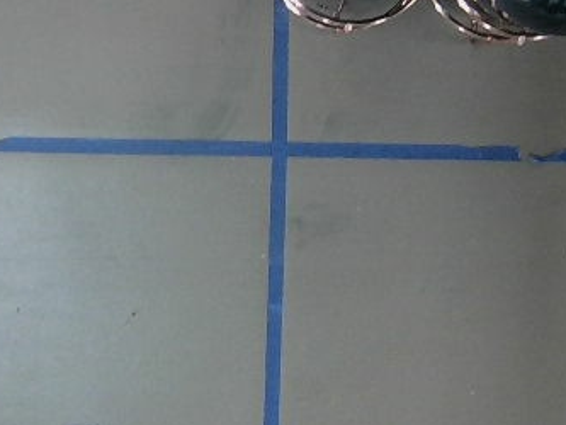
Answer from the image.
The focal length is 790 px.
The spot at pixel 79,269 sits 0.517 m from the camera.
The spot at pixel 19,250 sits 0.514 m from the camera.
The spot at pixel 187,385 sits 0.531 m from the camera.
